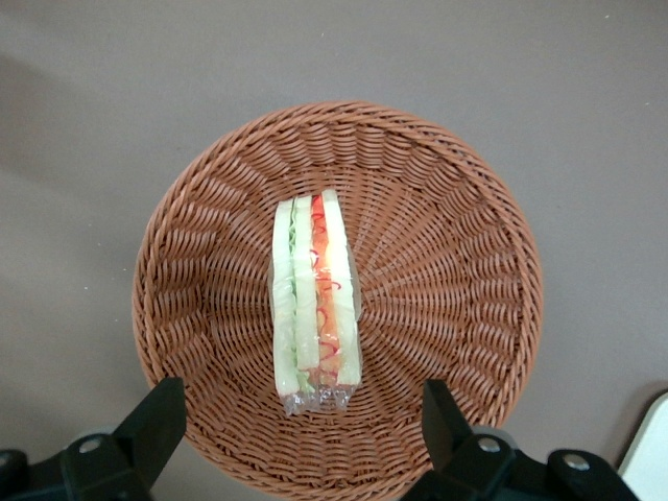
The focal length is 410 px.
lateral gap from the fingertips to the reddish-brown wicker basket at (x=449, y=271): Right 4.1 inches
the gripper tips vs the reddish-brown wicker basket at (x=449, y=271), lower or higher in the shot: Lower
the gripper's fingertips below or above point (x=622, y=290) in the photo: Below
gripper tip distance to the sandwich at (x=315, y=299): 3.1 inches
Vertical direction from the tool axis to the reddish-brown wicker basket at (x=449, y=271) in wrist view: Up
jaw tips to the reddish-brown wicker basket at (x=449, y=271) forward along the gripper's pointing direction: 6.6 inches
